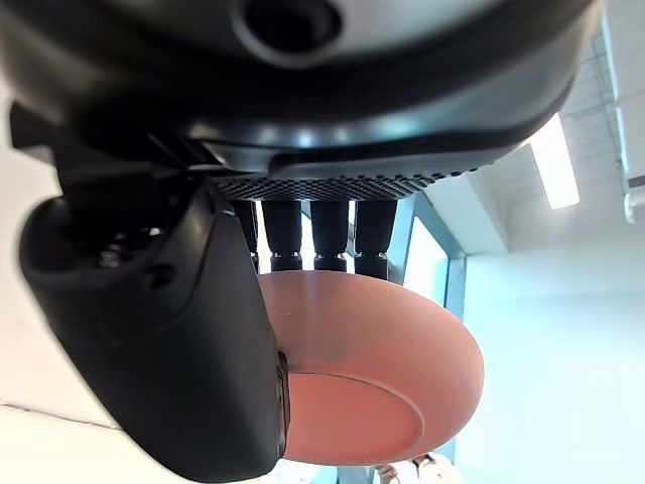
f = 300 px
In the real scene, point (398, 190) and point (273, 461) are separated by 8.3 cm, point to point.
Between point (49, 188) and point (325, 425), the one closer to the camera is point (325, 425).
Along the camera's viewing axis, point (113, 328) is 4.6 cm out.
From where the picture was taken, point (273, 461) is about 8.2 cm away.
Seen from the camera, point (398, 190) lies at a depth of 9.0 cm.
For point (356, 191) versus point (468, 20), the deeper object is point (356, 191).
